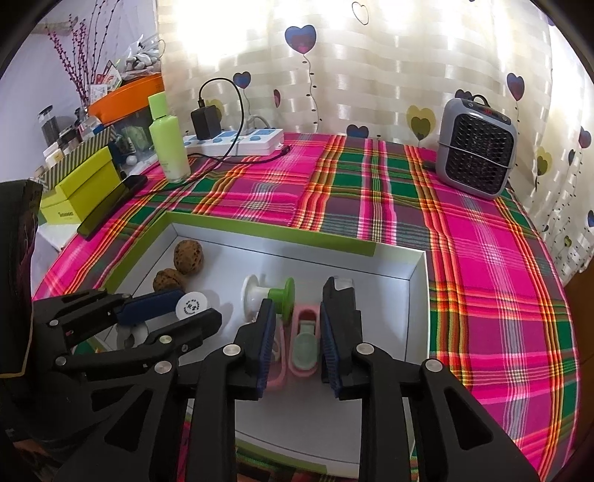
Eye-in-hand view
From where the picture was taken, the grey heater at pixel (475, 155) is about 20.9 centimetres away.
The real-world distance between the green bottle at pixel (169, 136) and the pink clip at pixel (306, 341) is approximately 33.0 centimetres.
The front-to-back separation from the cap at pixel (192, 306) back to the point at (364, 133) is 25.1 centimetres.
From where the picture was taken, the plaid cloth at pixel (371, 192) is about 25.4 centimetres away.
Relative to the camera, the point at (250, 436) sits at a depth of 10.1 centimetres.
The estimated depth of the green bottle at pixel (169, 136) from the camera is 27.4 centimetres.
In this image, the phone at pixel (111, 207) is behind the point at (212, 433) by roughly 24.1 centimetres.
